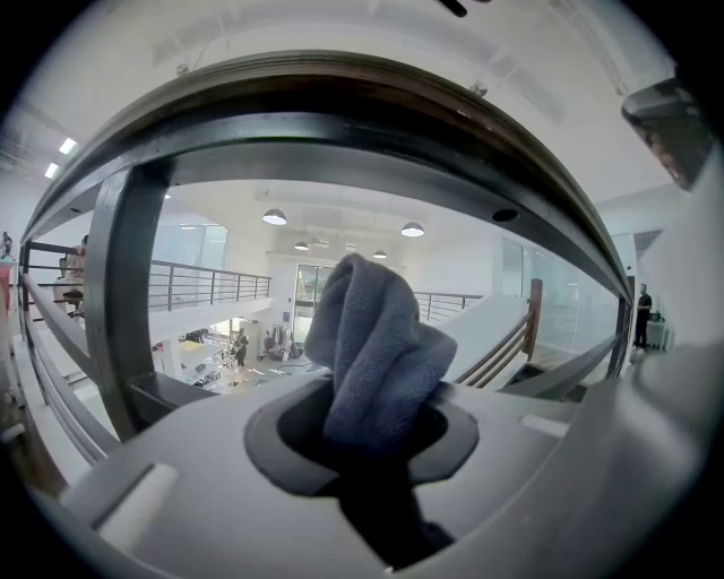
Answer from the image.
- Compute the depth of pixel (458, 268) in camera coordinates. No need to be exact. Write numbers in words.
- Three hundred thirty-six centimetres.
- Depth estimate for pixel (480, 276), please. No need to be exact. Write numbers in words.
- Two hundred seventy-six centimetres.
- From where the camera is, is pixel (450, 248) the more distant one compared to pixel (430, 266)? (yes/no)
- No.
